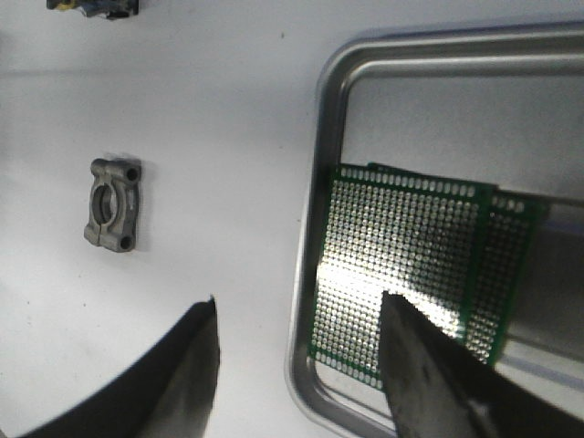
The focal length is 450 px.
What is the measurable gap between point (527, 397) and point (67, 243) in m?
0.32

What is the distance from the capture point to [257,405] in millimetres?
213

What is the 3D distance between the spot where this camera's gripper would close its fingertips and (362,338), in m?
0.06

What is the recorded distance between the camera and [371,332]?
0.17 metres

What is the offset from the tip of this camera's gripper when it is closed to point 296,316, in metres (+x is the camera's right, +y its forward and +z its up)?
(0.000, 0.070, -0.013)

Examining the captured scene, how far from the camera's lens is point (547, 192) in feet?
0.44

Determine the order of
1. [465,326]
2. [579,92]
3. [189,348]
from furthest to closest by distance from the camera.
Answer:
[465,326] → [579,92] → [189,348]

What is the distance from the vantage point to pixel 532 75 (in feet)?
0.45

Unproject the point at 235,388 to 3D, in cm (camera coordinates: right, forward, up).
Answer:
(-2.6, 22.2, -8.8)

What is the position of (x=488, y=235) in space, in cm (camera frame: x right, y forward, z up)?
(6.3, 14.3, -0.9)

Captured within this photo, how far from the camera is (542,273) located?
136 mm

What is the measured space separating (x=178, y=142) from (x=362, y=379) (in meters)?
0.15

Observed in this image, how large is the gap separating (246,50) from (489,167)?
12.3 cm

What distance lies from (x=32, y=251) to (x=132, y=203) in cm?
15.6

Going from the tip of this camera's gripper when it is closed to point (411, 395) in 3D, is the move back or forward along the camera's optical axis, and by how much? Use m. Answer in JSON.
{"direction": "back", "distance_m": 0.026}

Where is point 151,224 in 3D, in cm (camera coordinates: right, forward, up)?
(-8.0, 26.2, -0.9)

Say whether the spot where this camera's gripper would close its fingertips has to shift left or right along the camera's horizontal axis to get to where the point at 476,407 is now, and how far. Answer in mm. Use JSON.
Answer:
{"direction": "right", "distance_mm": 25}

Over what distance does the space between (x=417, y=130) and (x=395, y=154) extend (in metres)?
0.01

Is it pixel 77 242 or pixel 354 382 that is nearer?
pixel 354 382

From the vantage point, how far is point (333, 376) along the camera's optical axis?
0.18 meters

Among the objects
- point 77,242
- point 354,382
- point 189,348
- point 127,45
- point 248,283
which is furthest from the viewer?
point 77,242

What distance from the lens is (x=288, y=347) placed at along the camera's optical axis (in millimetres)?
189

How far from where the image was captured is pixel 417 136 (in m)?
0.16

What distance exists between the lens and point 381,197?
0.546ft

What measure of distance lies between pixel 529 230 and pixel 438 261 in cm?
3.0

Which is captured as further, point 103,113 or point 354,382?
point 103,113

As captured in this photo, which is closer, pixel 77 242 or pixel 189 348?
pixel 189 348
